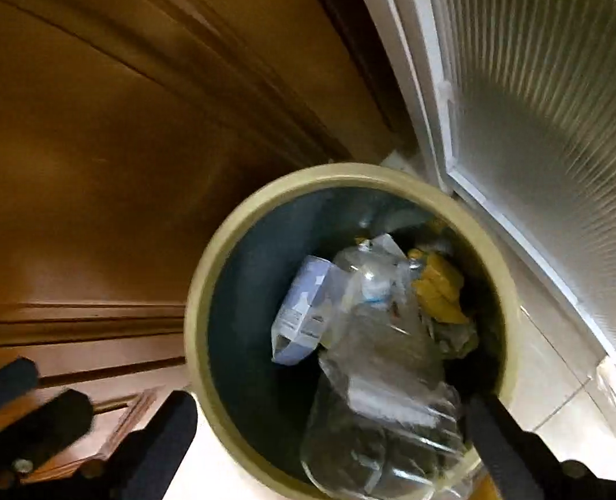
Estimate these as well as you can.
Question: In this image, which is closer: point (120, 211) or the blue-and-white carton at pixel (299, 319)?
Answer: Point (120, 211)

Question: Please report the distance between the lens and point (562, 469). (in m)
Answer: About 0.054 m

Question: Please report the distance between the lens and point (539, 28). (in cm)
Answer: About 7.9 cm

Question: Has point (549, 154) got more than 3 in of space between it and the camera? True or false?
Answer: True

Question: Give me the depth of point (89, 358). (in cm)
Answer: About 24.5 cm

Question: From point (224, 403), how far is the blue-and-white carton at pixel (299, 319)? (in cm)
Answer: About 9.6 cm

